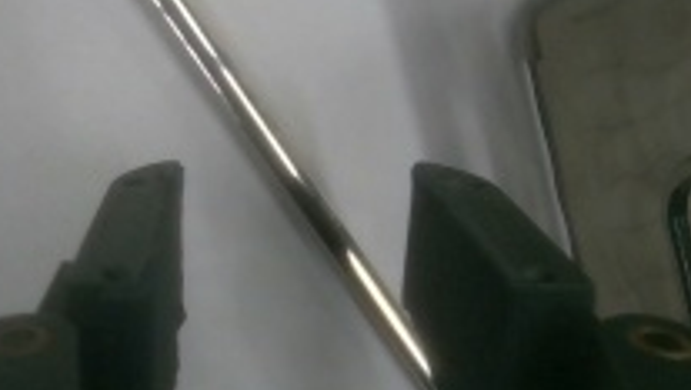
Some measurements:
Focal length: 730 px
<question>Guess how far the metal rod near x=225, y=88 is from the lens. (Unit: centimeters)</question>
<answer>12.8 cm</answer>
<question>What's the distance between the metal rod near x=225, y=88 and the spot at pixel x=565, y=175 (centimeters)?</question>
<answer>6.3 cm</answer>
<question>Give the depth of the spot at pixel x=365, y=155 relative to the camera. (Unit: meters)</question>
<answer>0.136 m</answer>
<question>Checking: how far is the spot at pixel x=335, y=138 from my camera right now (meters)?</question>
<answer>0.134 m</answer>
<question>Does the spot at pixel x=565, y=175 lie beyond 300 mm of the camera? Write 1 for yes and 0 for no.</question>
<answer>0</answer>
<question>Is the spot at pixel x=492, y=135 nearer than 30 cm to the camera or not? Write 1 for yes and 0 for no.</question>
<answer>1</answer>
